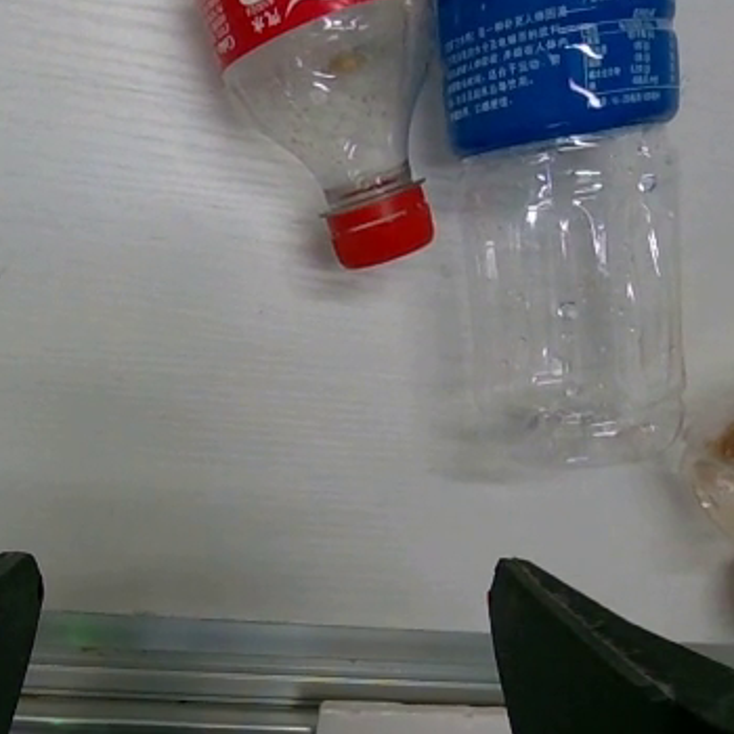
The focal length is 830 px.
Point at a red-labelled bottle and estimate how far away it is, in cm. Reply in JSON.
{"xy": [321, 49], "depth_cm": 20.4}
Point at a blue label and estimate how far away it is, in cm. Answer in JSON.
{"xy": [550, 53], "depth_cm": 20.6}
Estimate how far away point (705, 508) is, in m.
0.300
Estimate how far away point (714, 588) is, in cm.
32.2
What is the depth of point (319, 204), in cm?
26.6
